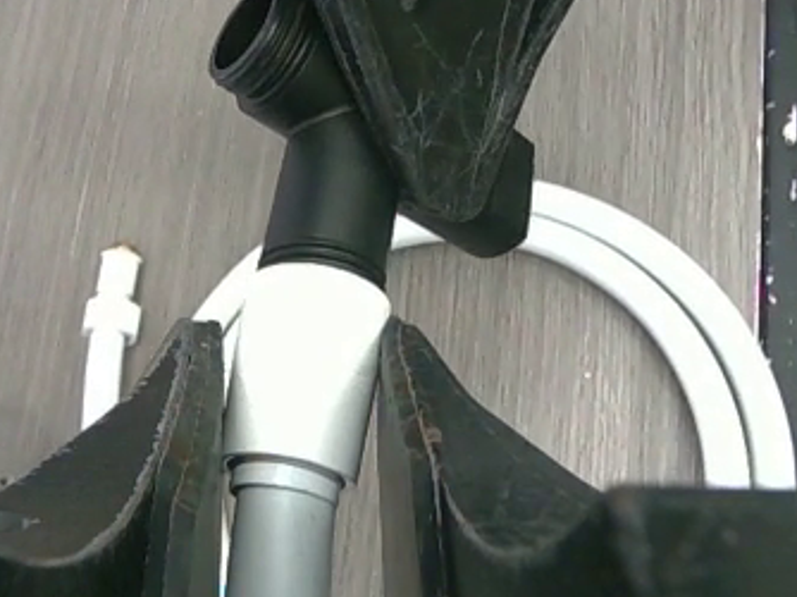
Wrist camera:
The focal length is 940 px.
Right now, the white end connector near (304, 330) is 2.2 centimetres from the gripper tips.
